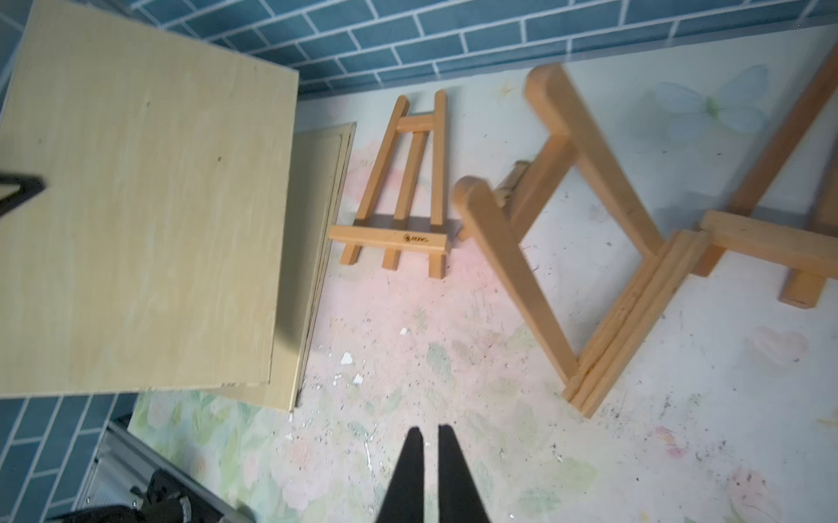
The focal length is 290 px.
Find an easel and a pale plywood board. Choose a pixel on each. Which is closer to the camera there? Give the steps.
Easel: pixel (356, 235), depth ≈ 43.3 cm
Pale plywood board: pixel (149, 122), depth ≈ 34.7 cm
Comparison: 34.7 < 43.3
Answer: pale plywood board
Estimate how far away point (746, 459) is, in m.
0.266
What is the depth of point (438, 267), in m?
0.408
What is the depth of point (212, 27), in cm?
56.1
